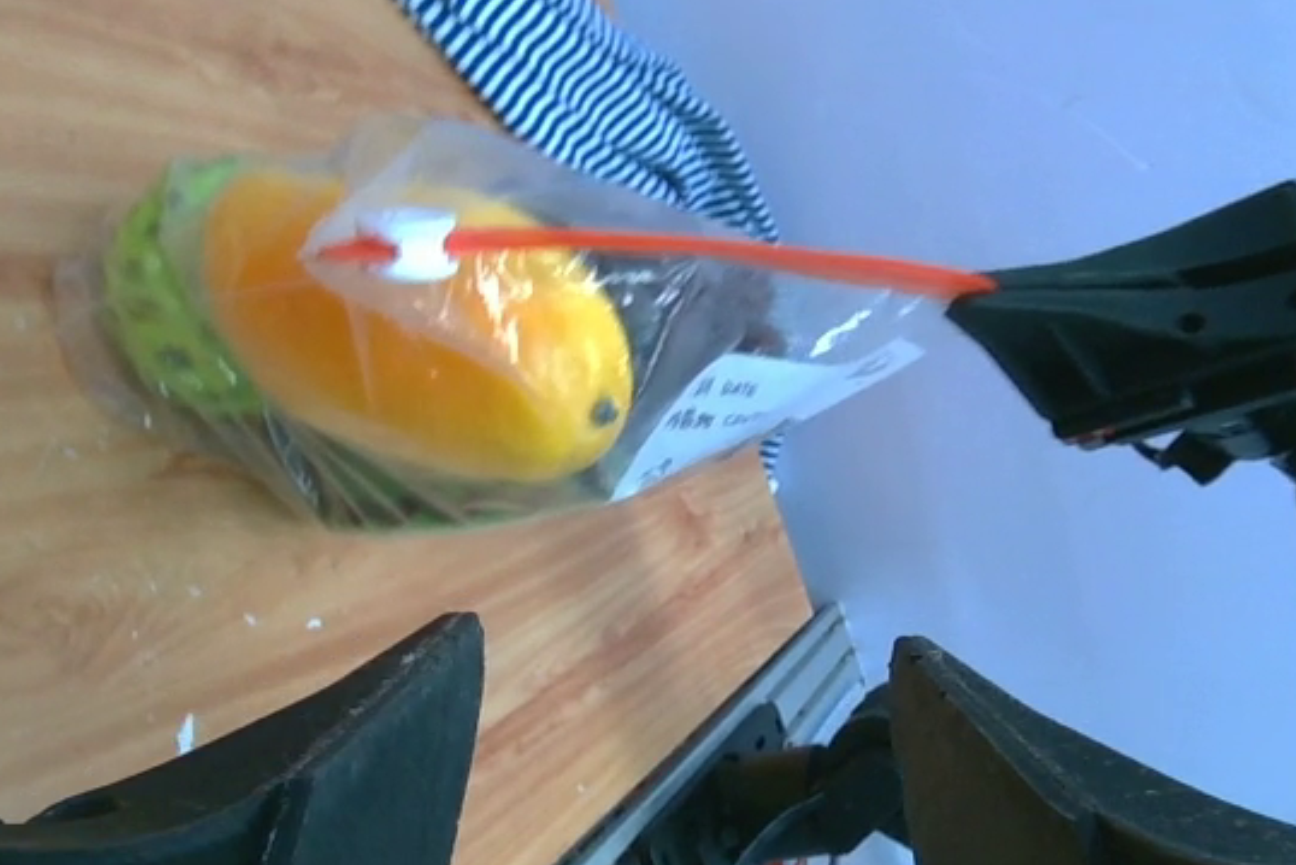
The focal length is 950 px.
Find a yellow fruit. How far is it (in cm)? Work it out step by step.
Pixel: (360, 374)
Edge pixels: (203, 267), (628, 403)
Size in pixels = √((628 − 203)² + (403 − 267)²) = 446 px
Actual size ≈ 11.4 cm
Depth = focal length × actual size / size in pixels = 950 × 11.4 / 446 = 24.3 cm
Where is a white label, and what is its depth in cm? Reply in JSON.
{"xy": [745, 393], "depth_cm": 27.3}
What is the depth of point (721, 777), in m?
0.542
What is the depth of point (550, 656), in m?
0.457
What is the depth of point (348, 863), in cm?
9.5
